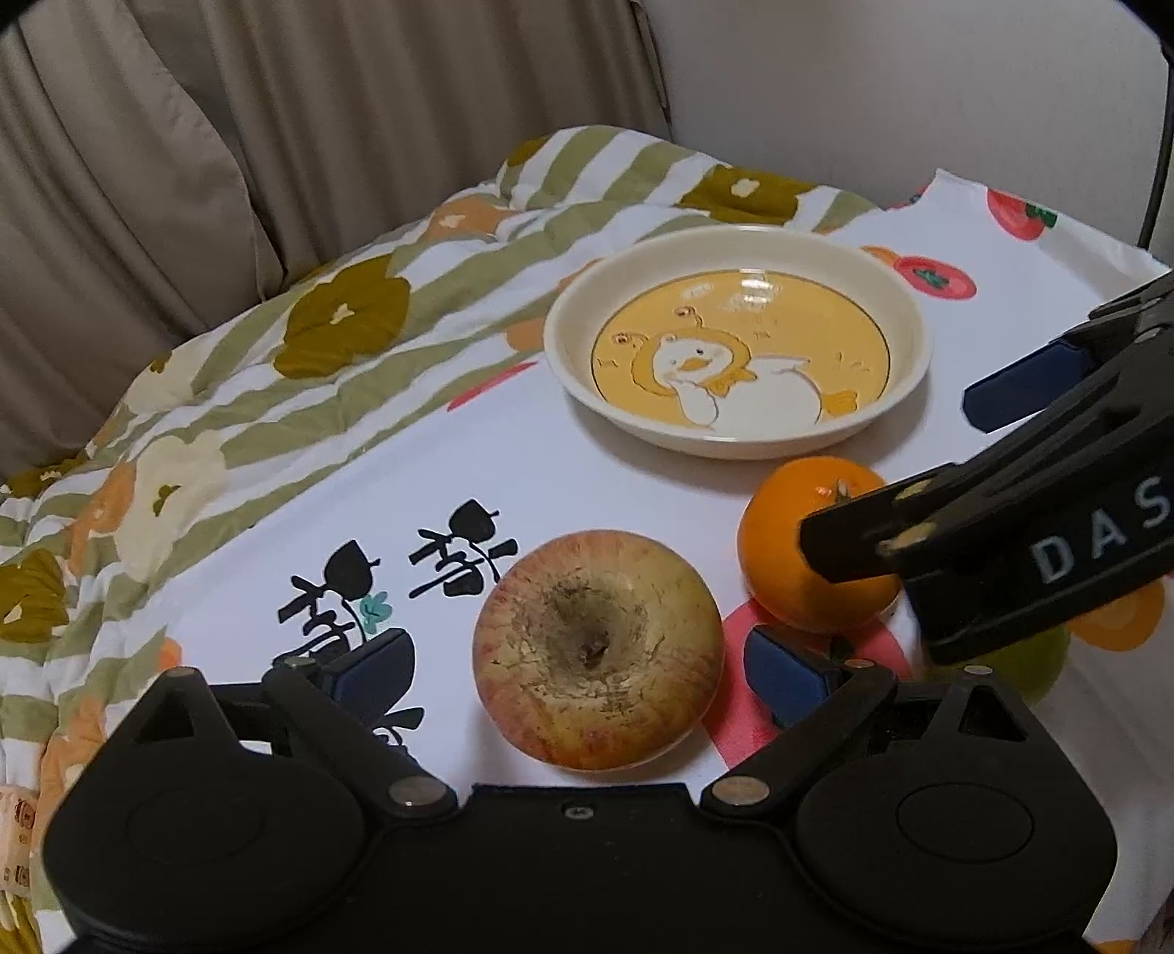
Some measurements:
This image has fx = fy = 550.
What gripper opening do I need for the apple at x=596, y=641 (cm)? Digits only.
6.8
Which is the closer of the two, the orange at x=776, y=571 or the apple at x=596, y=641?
apple
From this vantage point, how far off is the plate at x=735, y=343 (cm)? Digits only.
27.8
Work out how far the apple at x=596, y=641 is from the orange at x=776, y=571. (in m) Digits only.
0.063
